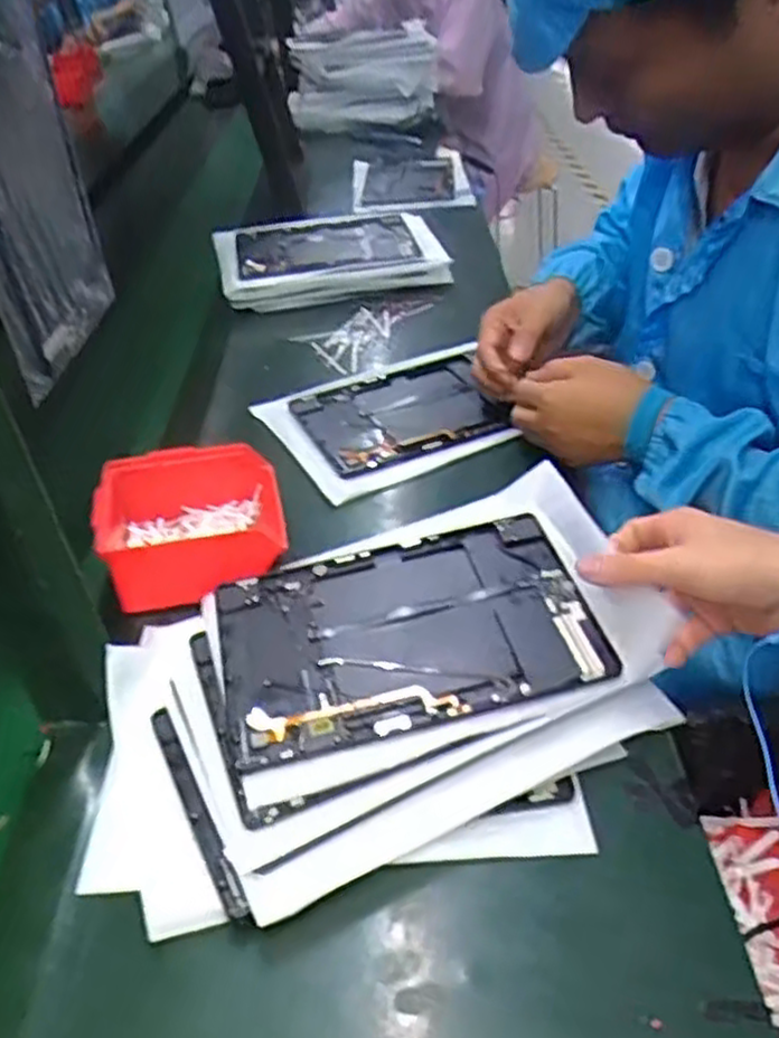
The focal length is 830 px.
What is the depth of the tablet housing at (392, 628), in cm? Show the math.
Edges: (222, 686), (582, 596)
Actual size ≈ 24.4 cm
Size in pixels = √((582 - 222)² + (686 - 596)²) = 371 px
Distance = focal length · actual size / size in pixels = 830 · 24.4 / 371 = 54.6 cm
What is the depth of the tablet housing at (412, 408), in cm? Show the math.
Edges: (325, 458), (508, 408)
Actual size ≈ 19.2 cm
Size in pixels = √((508 - 325)² + (458 - 408)²) = 190 px
Distance = focal length · actual size / size in pixels = 830 · 19.2 / 190 = 83.9 cm
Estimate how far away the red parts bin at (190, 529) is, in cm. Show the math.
Edges: (90, 526), (286, 526)
Actual size ≈ 15.4 cm
Size in pixels = 286 - 90 = 196 px
Distance = focal length · actual size / size in pixels = 830 · 15.4 / 196 = 65.2 cm
